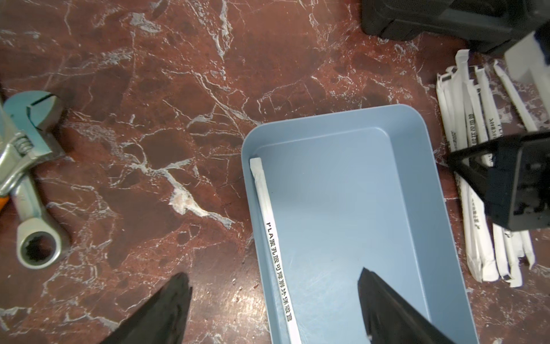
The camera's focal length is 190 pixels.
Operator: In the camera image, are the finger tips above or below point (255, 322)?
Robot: above
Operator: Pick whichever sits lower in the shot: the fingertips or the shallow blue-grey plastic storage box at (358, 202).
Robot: the fingertips
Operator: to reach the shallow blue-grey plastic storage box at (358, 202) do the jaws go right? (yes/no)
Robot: yes
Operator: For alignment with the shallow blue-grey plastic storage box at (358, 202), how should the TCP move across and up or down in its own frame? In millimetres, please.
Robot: 92 to the right; 36 down
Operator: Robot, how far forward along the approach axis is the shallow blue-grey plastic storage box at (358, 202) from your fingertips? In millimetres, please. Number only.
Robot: 112
